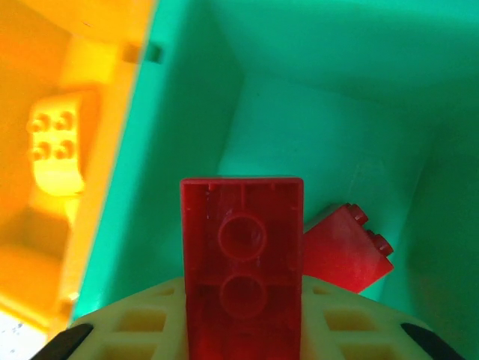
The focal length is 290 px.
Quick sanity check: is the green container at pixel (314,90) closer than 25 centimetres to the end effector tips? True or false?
True.

